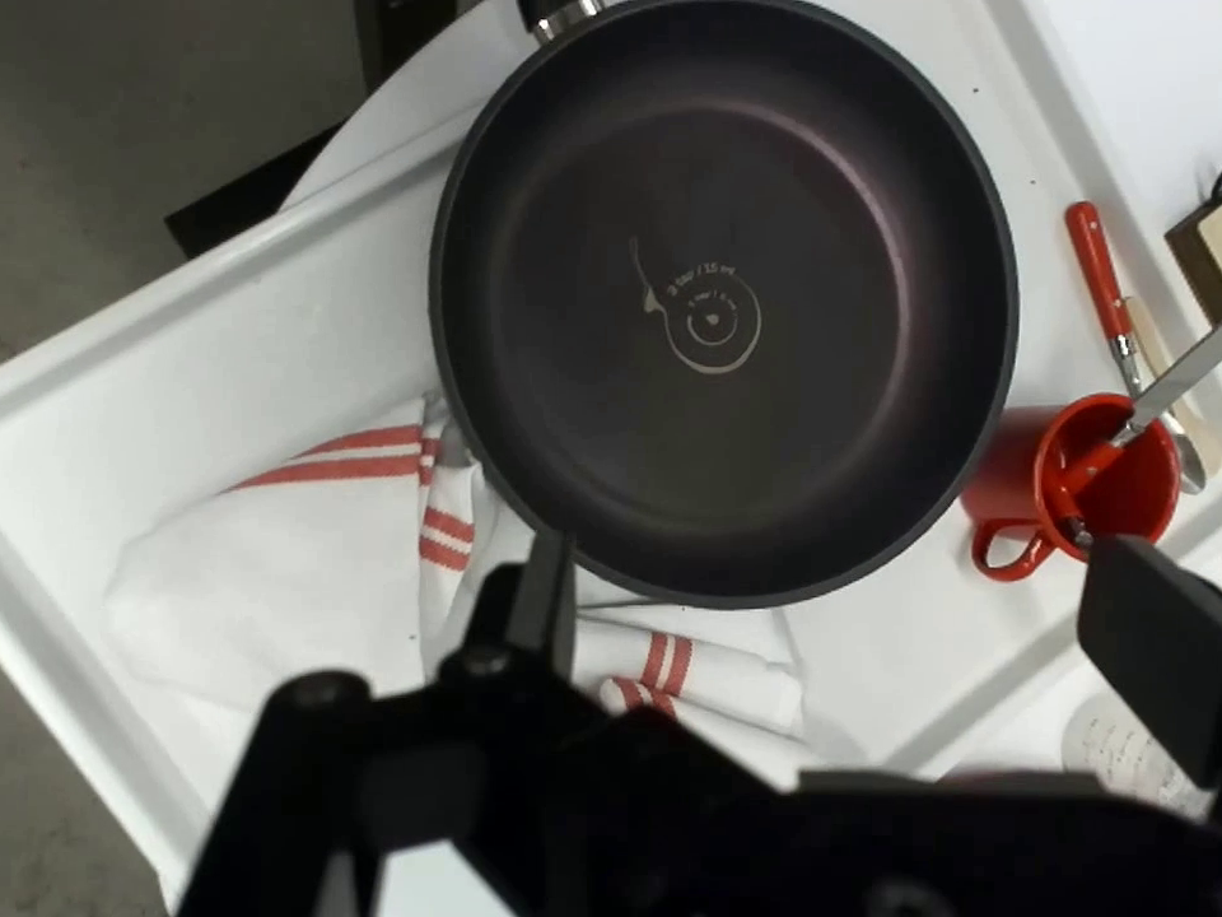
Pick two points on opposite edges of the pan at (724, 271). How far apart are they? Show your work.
Physical size ~ 29.9 cm
Edge pixels: (430, 303), (1016, 303)
Size in pixels = 1016 - 430 = 586 px
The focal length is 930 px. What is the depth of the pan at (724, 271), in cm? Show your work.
Distance = focal length * physical size / size in pixels = 930 * 29.9 / 586 = 47.5 cm
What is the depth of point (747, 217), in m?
0.505
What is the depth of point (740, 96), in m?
0.493
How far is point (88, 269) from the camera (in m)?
1.180
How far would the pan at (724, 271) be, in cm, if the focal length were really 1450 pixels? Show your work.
Distance = focal length * physical size / size in pixels = 1450 * 29.9 / 586 = 74.0 cm
